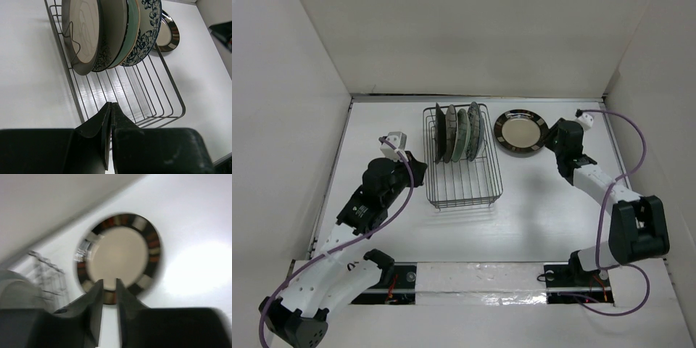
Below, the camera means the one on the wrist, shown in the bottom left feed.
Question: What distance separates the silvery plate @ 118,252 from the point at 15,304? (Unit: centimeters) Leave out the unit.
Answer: 24.2

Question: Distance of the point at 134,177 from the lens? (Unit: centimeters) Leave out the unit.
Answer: 43.6

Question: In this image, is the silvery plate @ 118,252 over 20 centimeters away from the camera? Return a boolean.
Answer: true

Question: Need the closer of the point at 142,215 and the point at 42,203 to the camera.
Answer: point at 142,215

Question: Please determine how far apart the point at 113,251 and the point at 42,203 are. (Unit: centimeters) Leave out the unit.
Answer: 26.7

